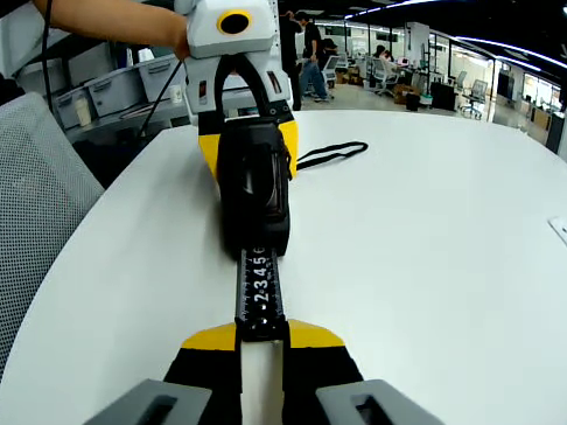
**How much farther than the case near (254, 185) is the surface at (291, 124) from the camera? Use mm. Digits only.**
57

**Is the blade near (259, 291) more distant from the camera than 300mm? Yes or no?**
no

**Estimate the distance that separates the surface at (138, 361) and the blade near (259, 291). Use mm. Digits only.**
86

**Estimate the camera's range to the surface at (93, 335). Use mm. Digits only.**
112

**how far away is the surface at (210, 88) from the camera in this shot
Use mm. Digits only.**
187

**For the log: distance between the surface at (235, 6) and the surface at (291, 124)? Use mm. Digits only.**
114

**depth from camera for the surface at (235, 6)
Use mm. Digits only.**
137

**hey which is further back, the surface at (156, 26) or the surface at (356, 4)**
surface at (356, 4)

